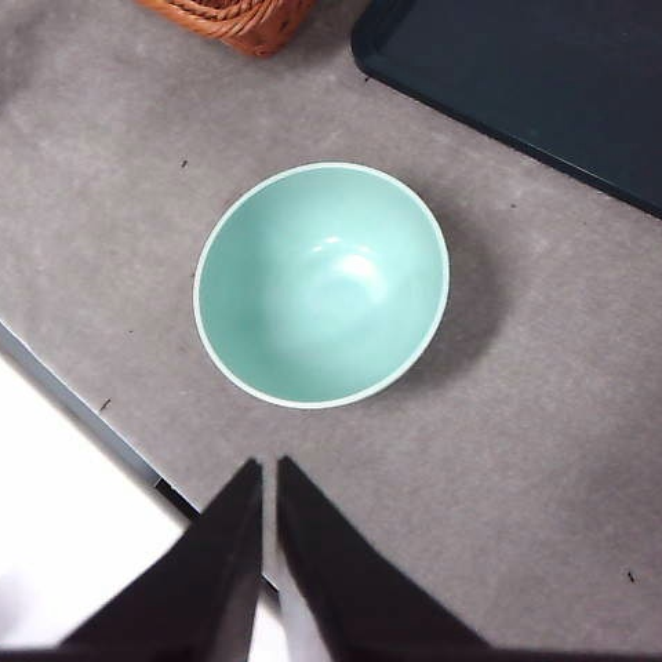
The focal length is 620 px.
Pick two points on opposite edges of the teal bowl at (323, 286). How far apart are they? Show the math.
Actual size ≈ 11.9 cm
Edges: (193, 286), (448, 286)
Size in the image = 448 − 193 = 255 px
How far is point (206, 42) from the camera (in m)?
0.42
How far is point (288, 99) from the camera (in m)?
0.38
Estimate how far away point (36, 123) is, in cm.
44.4
